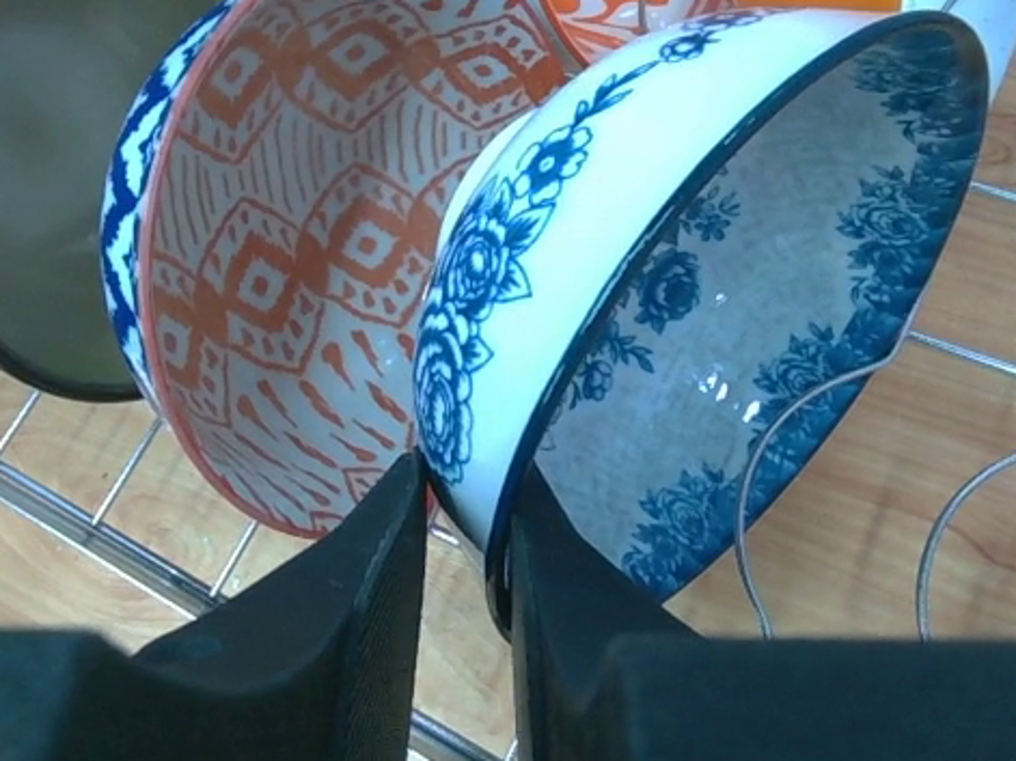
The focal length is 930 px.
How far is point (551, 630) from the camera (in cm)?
7.8
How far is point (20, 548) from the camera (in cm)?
27.8
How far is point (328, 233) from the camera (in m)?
0.22
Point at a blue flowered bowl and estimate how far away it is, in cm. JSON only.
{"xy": [803, 214], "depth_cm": 17.7}
